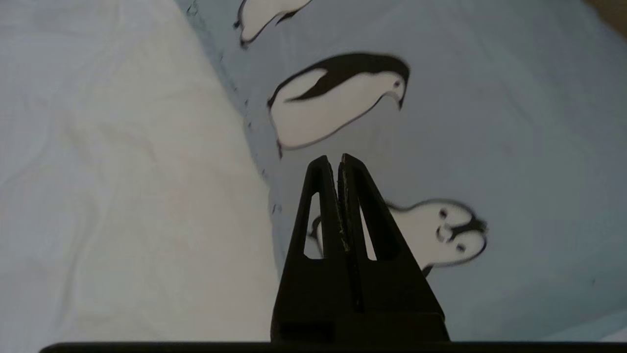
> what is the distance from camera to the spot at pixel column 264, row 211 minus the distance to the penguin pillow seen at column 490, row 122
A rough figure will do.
17 cm
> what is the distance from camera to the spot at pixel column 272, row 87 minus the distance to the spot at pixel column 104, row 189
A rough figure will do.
-15 cm
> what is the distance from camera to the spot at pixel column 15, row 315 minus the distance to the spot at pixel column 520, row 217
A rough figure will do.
20 cm
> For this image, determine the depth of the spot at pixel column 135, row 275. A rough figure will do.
38 cm
